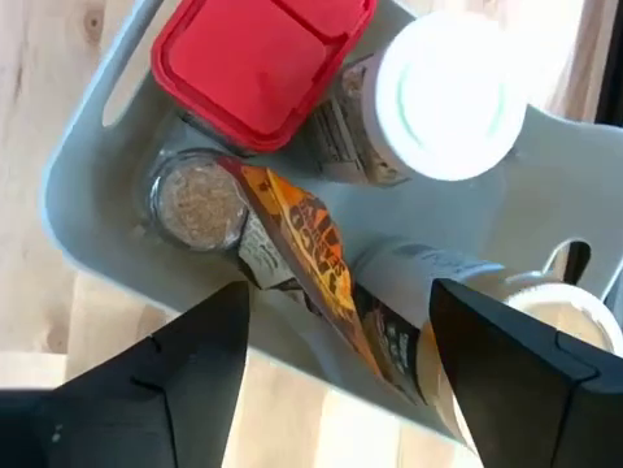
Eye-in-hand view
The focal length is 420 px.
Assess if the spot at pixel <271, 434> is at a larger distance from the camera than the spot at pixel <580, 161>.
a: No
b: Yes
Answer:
b
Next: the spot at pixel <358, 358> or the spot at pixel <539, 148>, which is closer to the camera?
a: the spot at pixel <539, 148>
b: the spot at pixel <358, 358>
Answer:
b
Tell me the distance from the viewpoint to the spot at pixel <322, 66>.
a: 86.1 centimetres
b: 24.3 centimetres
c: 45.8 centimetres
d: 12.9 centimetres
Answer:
d
